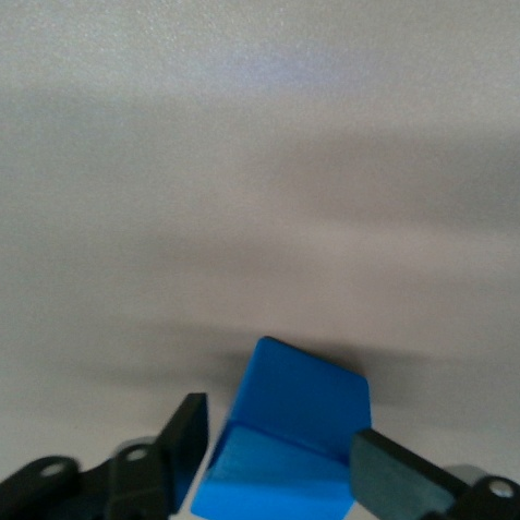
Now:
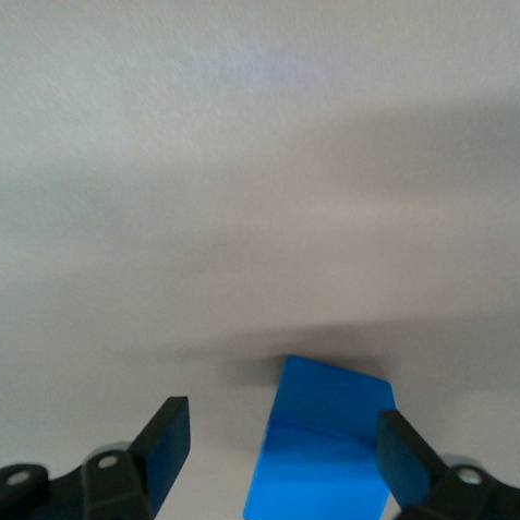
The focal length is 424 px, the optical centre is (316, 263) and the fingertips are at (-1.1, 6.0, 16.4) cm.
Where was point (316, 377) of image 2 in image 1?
[290, 367]
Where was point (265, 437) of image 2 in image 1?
[221, 437]
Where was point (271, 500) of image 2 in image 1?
[225, 506]
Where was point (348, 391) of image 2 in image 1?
[323, 388]
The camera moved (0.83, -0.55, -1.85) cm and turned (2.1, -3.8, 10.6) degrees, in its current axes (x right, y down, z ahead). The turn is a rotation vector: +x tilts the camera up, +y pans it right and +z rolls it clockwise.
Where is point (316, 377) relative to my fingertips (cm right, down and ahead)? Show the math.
Same point in image 1: (290, 367)
Lens distortion: small
With the camera's turn undone = (290, 367) rotated by (-2.1, 3.8, -10.6) degrees = (339, 384)
Shift in x = 339 − 316 = 23 px
Pixels from centre = 339 − 316 = 23 px
Depth = (focal length × move right − pixels from centre × move ahead) ÷ shift = (424 × 0.83 − 23 × (-1.85)) ÷ 23 = (351.92 − (-42.55)) ÷ 23 = 394.47 ÷ 23 = 17.2 cm
Right of the camera = (x − centre x) × depth ÷ focal length = (316 − 316) × 17.2 ÷ 424 = 0.0 cm
Down from the camera = (y − centre y) × depth ÷ focal length = (377 − 263) × 17.2 ÷ 424 = 4.6 cm
Offset = (right, down, depth) − fingertips = (0.0, 4.6, 17.2) − (-1.1, 6.0, 16.4) = (1.1, -1.4, 0.8) cm
Between the fingers? maybe
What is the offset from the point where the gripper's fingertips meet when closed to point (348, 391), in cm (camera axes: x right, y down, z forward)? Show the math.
Same point in image 1: (323, 388)
Lens distortion: small
With the camera's turn undone = (323, 388) rotated by (-2.1, 3.8, -10.6) degrees = (376, 400)
Shift in x = 376 − 348 = 28 px
Pixels from centre = 376 − 316 = 60 px
Depth = (focal length × move right − pixels from centre × move ahead) ÷ shift = (424 × 0.83 − 60 × (-1.85)) ÷ 28 = (351.92 − (-111)) ÷ 28 = 462.92 ÷ 28 = 16.5 cm
Right of the camera = (x − centre x) × depth ÷ focal length = (348 − 316) × 16.5 ÷ 424 = 1.2 cm
Down from the camera = (y − centre y) × depth ÷ focal length = (391 − 263) × 16.5 ÷ 424 = 5.0 cm
Offset = (right, down, depth) − fingertips = (1.2, 5.0, 16.5) − (-1.1, 6.0, 16.4) = (2.3, -1.0, 0.1) cm
Between the fingers? maybe
